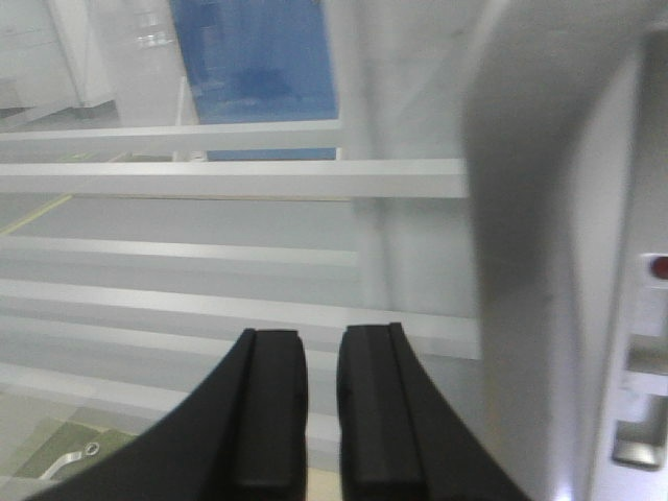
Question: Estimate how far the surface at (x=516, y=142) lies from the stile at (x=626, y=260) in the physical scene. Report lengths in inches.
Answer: 3.4 inches

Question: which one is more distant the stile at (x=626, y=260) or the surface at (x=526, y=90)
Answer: the stile at (x=626, y=260)

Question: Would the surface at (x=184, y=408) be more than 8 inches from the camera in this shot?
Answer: no

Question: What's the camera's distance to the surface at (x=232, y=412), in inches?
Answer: 3.2 inches

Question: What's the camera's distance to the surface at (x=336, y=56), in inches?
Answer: 7.2 inches

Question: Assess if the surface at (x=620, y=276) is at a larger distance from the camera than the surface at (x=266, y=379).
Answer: yes

